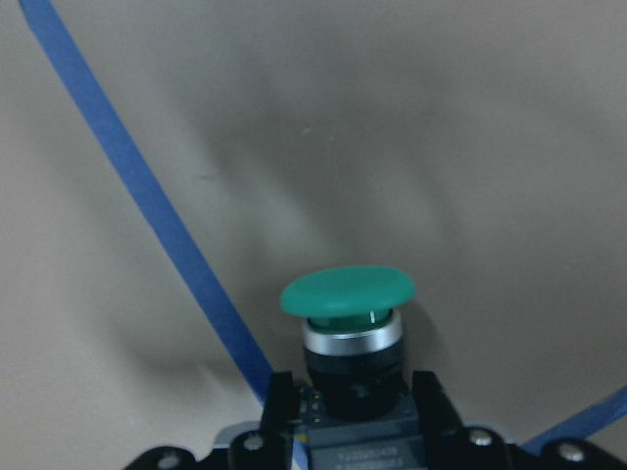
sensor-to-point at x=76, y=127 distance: 6.3 inches
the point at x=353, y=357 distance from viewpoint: 5.4 inches
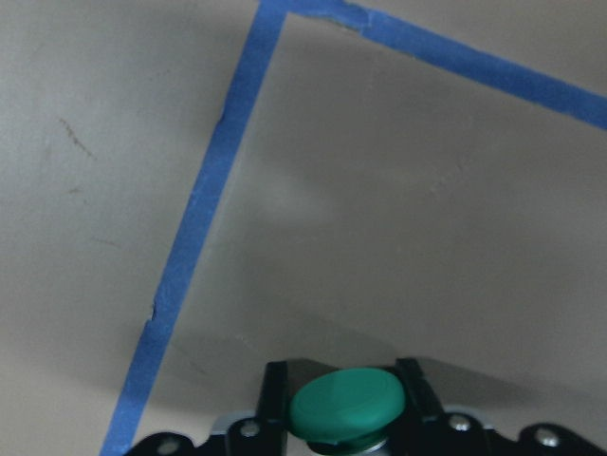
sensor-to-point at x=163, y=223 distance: 6.2 inches
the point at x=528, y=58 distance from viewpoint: 5.9 inches
